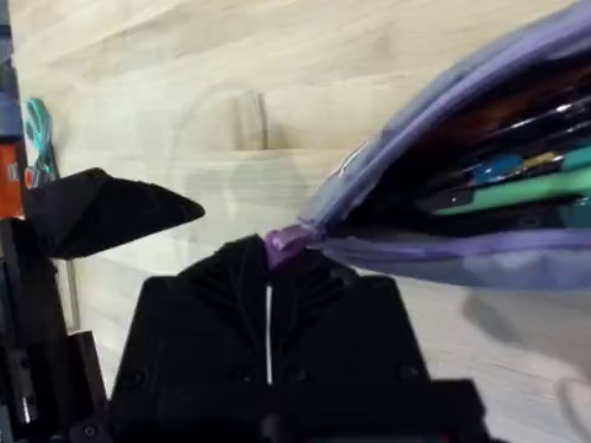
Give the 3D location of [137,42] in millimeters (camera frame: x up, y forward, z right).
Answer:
(193, 471, -170)

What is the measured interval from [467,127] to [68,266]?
0.642 m

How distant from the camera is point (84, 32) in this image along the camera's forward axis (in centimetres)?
54.6

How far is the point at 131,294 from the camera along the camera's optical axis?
0.559 metres

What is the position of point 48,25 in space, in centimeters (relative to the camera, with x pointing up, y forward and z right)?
(28.1, 61.6, -35.2)

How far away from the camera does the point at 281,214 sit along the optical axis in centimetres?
36.8

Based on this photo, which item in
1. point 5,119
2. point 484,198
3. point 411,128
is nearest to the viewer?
point 411,128

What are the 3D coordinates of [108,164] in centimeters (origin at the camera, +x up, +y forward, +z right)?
(7.2, 55.1, -23.5)

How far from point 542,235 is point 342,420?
0.113m

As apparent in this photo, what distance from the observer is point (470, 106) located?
0.222 metres

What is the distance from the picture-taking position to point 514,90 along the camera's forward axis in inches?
8.31

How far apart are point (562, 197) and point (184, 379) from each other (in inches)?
7.28

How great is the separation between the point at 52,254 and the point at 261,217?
0.172 metres

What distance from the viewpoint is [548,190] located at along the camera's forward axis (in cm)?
21.0

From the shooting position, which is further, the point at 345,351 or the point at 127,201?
the point at 127,201

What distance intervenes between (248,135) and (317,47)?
9.6 centimetres

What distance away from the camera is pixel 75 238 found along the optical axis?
25.8 centimetres

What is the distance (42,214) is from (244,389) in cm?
20.6

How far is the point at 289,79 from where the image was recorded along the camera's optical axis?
1.123 ft

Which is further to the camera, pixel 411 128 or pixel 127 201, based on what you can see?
pixel 127 201

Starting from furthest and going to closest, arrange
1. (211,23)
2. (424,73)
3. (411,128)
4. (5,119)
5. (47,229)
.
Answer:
(5,119)
(211,23)
(424,73)
(47,229)
(411,128)

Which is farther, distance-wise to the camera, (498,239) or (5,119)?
(5,119)

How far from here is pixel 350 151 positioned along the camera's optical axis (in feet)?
1.039
